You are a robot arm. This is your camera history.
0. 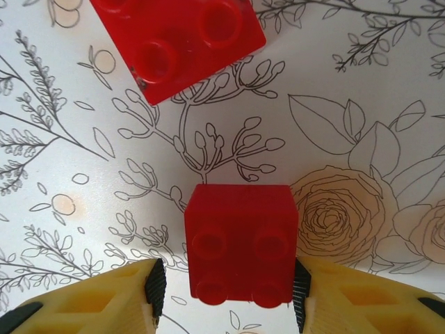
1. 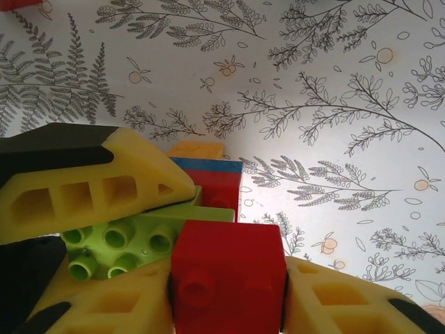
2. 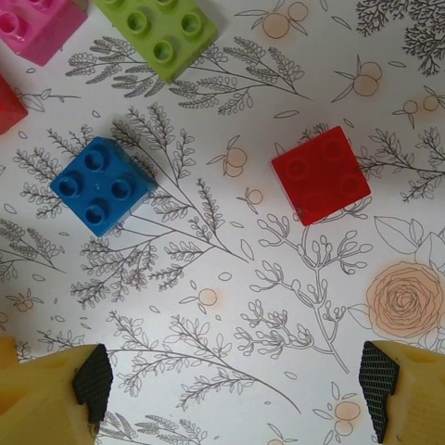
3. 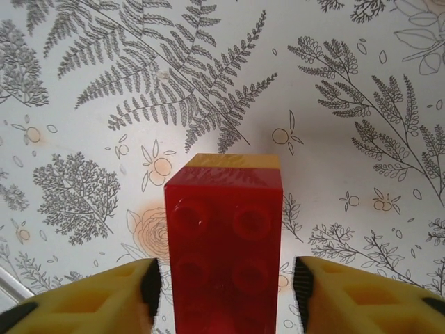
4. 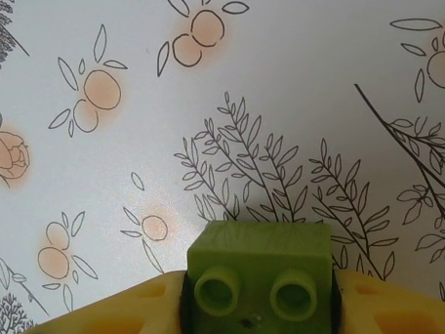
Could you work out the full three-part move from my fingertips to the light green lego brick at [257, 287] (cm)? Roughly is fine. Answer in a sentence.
The end effector reaches the light green lego brick at [257, 287] with its fingertips after moving 0 centimeters to the left, 1 centimeter up and 1 centimeter back.
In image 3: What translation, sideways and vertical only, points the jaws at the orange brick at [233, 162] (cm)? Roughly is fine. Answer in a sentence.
The horizontal and vertical correction to target the orange brick at [233, 162] is 0 centimeters to the right and 3 centimeters up.
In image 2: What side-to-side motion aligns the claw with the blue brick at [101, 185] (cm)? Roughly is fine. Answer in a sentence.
The lateral move that lines the hand up with the blue brick at [101, 185] is 6 centimeters to the left.
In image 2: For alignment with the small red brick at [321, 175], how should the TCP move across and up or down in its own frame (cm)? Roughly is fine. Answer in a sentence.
The horizontal and vertical correction to target the small red brick at [321, 175] is 4 centimeters to the right and 3 centimeters up.
